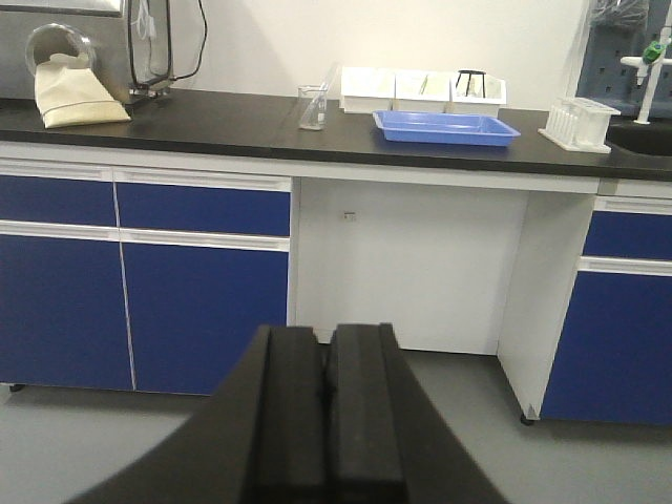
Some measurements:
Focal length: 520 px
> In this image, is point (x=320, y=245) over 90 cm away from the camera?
yes
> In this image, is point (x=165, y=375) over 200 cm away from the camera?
no
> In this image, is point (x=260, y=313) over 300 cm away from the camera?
no
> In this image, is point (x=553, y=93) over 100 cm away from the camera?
yes
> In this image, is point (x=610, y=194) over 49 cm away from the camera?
yes
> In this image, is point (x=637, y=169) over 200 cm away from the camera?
no
